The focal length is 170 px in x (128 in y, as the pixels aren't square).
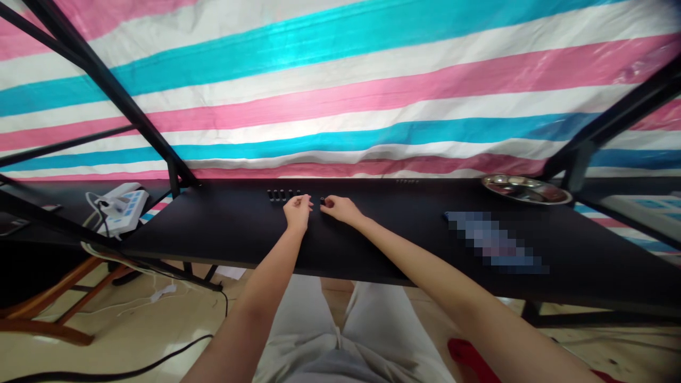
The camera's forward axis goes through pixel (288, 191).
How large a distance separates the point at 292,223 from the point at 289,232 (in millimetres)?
28

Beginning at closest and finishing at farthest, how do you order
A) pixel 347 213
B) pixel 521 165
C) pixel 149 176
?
pixel 347 213, pixel 521 165, pixel 149 176

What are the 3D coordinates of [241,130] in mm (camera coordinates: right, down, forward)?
(-129, -223, 461)

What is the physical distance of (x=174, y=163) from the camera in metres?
0.61

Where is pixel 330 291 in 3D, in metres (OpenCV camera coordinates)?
(0.228, 0.712, 0.922)

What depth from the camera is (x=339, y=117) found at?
41.6 cm

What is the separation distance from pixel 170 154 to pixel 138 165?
284 millimetres

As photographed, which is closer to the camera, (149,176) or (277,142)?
(277,142)

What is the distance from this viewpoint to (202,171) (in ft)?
2.25

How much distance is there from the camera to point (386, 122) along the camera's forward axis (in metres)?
0.41

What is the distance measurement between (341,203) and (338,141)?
0.806 feet

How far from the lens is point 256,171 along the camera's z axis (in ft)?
2.01

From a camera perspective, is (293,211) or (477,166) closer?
(293,211)

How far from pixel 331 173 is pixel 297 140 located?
0.19 metres

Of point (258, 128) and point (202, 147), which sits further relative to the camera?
point (202, 147)

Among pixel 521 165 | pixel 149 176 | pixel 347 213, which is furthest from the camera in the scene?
pixel 149 176

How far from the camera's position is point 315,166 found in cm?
56.8

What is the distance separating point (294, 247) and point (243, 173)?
428 millimetres

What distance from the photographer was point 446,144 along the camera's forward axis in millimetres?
437

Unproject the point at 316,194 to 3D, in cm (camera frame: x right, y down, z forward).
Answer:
(11.8, 1.4, 73.4)

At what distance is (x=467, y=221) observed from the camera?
36.8cm

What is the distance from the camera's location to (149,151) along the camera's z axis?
24.77 inches

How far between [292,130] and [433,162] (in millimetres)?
427
